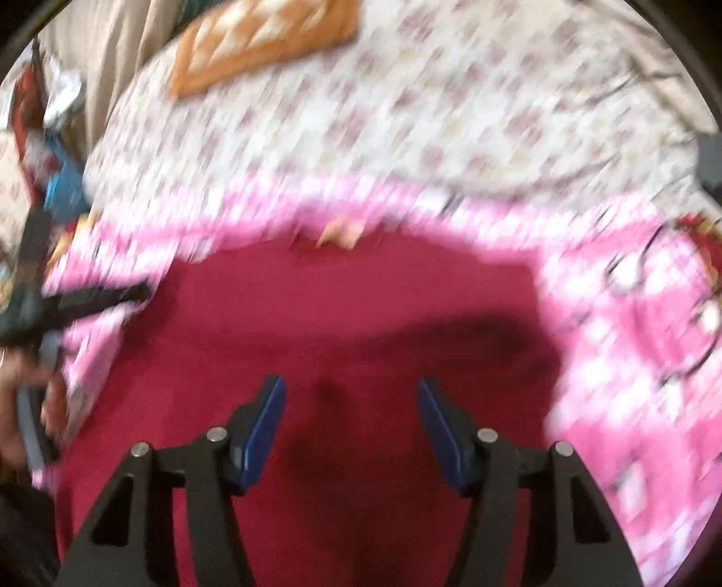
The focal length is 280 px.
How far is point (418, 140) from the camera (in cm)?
30.0
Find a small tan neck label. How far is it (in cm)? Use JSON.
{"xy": [341, 235], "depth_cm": 30.7}
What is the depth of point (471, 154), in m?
0.282
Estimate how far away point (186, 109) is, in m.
0.374
